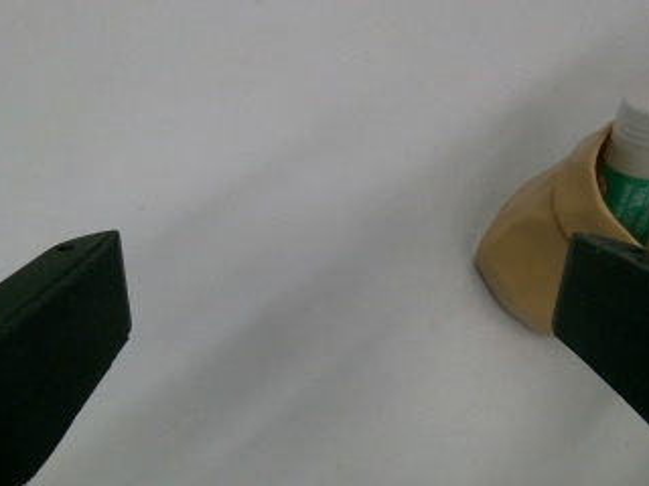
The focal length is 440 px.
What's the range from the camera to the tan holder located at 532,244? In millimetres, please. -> approx. 184 mm
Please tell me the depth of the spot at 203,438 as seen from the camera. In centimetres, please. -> approx. 17.9 cm
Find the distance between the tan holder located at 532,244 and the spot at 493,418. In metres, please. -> approx. 0.082 m
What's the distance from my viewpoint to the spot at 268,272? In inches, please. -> approx. 8.2 in
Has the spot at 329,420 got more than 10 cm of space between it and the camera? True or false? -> true
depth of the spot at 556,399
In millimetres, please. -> approx. 209 mm
